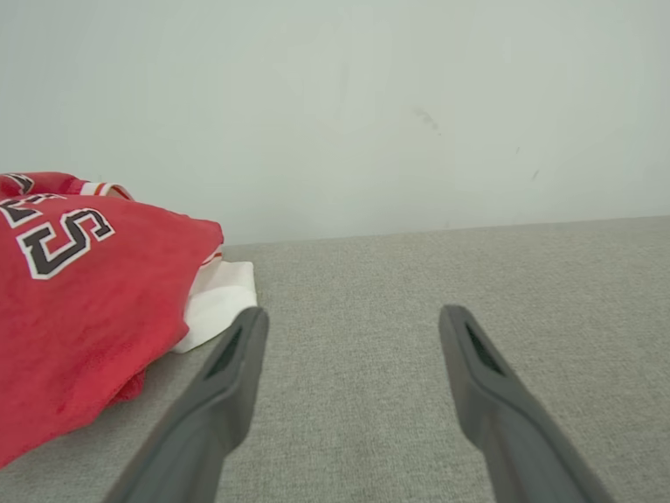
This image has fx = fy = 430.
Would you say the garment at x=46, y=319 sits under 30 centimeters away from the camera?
yes
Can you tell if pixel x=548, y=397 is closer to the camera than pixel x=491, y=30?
yes
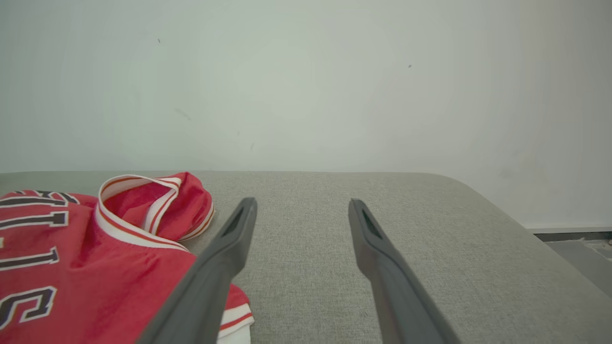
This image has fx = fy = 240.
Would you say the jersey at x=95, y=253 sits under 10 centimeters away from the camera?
no
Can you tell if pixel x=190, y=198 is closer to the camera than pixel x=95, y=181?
yes
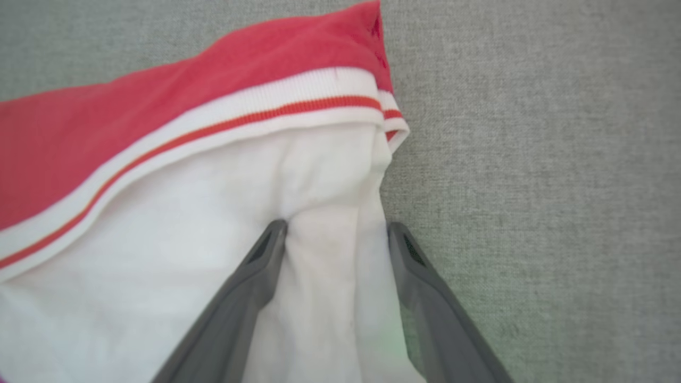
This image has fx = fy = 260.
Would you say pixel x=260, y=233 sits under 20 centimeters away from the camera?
yes
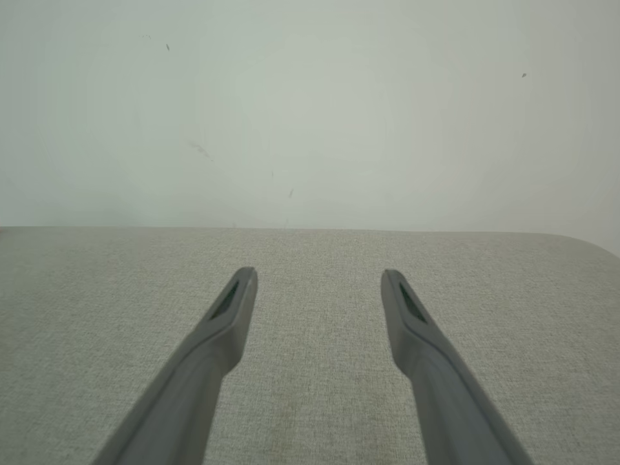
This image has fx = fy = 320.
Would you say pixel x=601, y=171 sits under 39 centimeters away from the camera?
no
